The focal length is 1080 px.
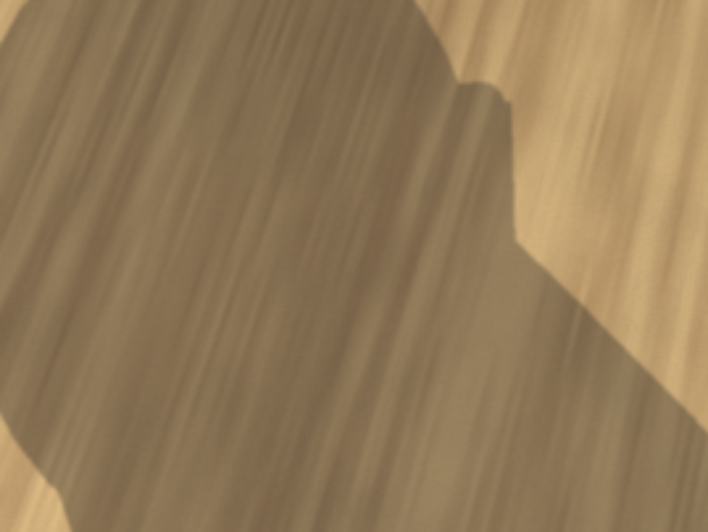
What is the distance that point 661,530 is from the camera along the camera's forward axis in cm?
23.8

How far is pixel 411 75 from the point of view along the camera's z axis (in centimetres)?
26.1

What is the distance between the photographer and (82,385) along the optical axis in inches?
8.78

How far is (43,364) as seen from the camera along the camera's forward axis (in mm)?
223

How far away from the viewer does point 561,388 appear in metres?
0.244
